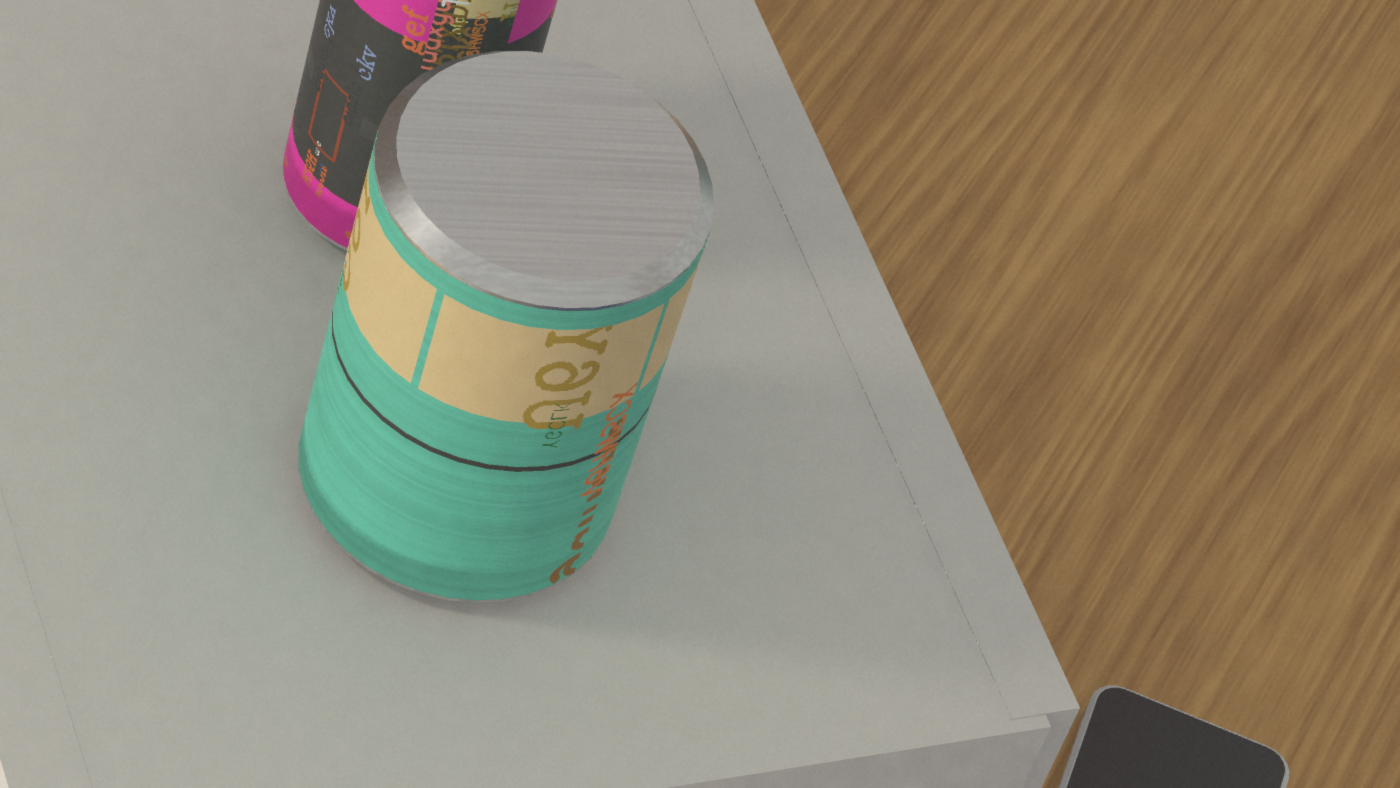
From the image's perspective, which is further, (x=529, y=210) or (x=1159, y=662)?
(x=1159, y=662)

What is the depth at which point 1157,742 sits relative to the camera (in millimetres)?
1503

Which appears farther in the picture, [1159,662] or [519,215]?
[1159,662]

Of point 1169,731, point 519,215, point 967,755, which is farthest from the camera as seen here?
point 1169,731

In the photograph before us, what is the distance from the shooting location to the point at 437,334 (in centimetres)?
97.3

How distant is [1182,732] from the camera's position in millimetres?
1508

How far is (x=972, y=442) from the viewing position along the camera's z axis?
5.186 feet

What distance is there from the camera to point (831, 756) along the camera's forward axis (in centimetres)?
103.5

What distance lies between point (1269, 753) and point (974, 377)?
0.584 ft

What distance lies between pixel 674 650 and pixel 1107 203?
657 mm

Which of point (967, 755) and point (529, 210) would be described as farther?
point (967, 755)

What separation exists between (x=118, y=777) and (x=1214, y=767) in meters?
0.59

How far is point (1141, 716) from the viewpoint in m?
1.51

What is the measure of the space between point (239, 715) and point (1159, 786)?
549 mm

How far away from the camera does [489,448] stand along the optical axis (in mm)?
994

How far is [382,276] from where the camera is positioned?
0.98 metres

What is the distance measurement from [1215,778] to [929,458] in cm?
43.0

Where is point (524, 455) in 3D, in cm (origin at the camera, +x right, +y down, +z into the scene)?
(-3.8, 1.3, 99.6)

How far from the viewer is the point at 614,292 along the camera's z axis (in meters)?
0.96

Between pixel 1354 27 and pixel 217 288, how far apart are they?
0.78 meters

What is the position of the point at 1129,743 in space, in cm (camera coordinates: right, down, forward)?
(14.0, 11.4, 150.0)

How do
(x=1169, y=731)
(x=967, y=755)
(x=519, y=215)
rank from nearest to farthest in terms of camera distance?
(x=519, y=215), (x=967, y=755), (x=1169, y=731)

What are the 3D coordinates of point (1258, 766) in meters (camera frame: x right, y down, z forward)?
(0.183, 0.122, 1.506)
